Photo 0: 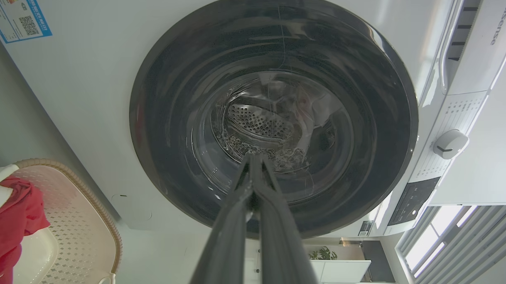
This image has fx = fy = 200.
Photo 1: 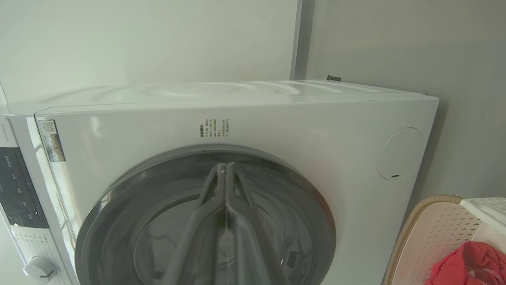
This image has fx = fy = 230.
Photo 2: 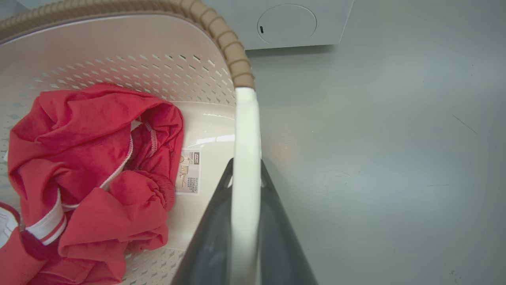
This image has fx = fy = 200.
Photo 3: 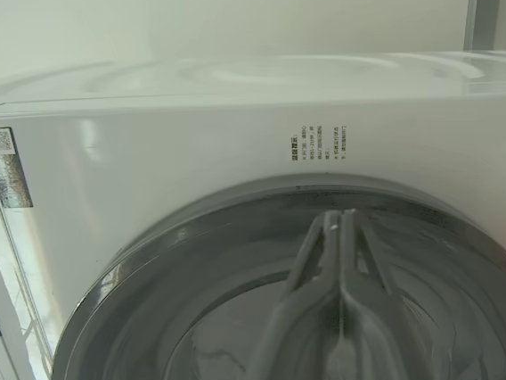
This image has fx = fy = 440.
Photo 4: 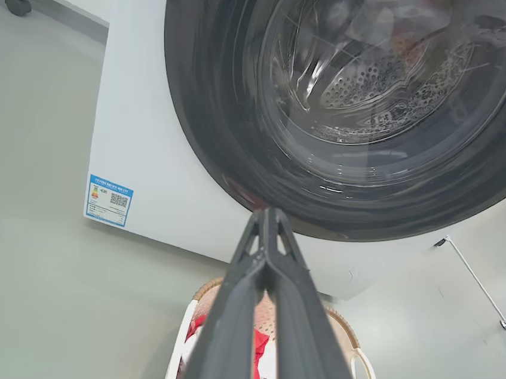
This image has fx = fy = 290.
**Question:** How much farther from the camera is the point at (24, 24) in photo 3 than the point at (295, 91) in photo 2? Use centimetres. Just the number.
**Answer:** 72.3

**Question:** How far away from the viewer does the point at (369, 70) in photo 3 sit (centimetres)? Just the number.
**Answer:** 51.1

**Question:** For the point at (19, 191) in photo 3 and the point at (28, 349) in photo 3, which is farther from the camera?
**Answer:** point at (28, 349) in photo 3

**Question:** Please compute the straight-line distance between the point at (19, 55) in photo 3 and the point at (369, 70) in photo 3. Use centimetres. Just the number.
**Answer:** 73.5

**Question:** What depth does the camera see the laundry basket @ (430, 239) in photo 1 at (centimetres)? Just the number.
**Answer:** 38.5

